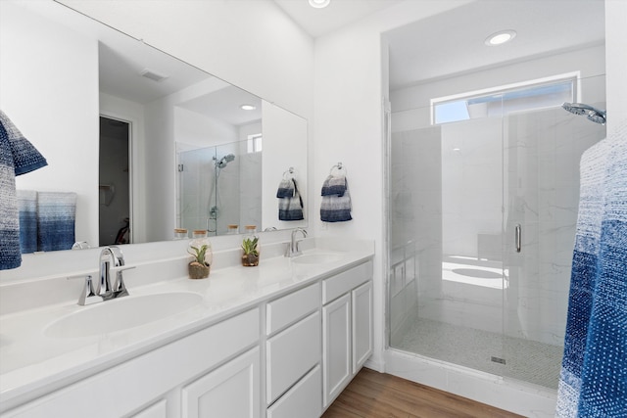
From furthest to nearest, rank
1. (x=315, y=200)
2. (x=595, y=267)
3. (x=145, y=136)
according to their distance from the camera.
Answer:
(x=315, y=200) > (x=145, y=136) > (x=595, y=267)

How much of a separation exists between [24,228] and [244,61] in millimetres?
1451

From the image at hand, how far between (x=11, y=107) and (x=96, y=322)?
0.78 m

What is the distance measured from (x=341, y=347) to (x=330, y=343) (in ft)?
0.49

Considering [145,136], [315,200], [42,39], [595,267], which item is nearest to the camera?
[595,267]

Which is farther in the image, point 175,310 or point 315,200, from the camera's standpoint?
point 315,200

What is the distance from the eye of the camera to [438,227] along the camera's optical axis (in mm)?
2510

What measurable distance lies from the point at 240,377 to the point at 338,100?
2.06m

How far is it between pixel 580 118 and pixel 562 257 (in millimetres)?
1020

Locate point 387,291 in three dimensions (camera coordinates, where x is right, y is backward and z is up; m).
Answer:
(0.56, -2.12, -0.62)

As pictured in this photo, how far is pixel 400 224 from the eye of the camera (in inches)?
94.8

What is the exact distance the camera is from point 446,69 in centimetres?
279

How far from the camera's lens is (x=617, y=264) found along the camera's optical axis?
38 cm

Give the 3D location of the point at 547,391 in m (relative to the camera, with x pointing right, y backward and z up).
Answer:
(1.35, -1.63, -1.06)

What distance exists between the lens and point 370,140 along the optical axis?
2158 mm

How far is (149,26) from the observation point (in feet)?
4.38

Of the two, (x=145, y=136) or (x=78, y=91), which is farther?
(x=145, y=136)

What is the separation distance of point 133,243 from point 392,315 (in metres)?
1.85

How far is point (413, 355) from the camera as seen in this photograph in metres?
2.02

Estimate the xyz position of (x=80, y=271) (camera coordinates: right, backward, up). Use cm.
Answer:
(-89, -108, -24)

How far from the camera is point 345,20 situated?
2.24 meters

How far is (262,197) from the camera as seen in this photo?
6.51 feet
